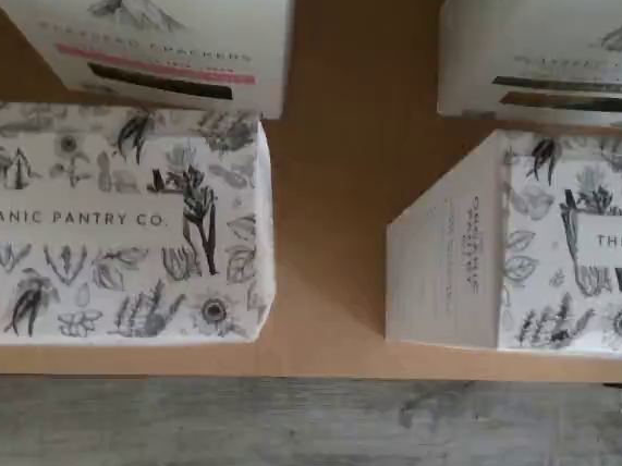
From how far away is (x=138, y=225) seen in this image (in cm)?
17.5

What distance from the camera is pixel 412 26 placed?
1.285 feet

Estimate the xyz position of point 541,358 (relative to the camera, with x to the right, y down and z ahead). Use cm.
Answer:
(12.8, 7.0, 36.4)

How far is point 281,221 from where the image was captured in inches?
14.48

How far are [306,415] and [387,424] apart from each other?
5.3 centimetres

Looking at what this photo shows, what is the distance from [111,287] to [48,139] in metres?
0.043

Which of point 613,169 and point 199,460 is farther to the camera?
point 199,460

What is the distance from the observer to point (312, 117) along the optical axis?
37.7cm

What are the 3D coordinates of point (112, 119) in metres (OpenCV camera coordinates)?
(-0.055, -0.031, 0.183)

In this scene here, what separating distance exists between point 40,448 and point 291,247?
200 millimetres

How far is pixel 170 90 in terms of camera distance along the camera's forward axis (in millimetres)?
335

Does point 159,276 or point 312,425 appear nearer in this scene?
point 159,276

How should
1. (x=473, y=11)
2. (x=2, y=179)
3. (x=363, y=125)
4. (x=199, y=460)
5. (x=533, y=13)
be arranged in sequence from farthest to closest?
(x=199, y=460) → (x=363, y=125) → (x=473, y=11) → (x=533, y=13) → (x=2, y=179)

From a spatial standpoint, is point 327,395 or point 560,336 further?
point 327,395

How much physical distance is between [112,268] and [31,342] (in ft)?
0.094

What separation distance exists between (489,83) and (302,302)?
0.495 ft

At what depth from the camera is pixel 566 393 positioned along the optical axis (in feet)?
1.431

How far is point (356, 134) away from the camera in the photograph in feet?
1.241

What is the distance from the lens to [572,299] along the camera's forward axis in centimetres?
18.2

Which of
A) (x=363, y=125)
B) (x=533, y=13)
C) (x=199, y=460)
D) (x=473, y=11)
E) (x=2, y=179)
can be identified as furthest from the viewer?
(x=199, y=460)

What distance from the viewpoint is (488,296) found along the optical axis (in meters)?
0.190

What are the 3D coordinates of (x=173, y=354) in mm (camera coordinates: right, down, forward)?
(-73, 65, 349)
